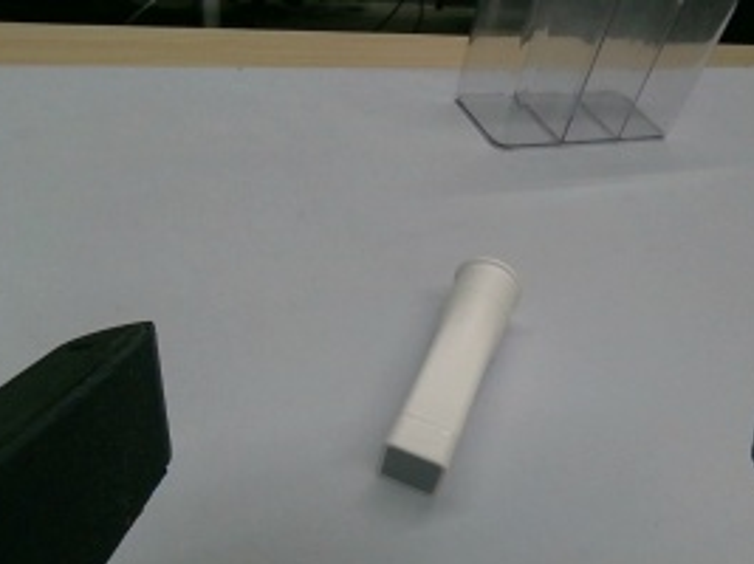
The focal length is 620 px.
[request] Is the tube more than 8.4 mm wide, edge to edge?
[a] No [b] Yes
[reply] b
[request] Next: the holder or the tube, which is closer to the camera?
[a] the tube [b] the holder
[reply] a
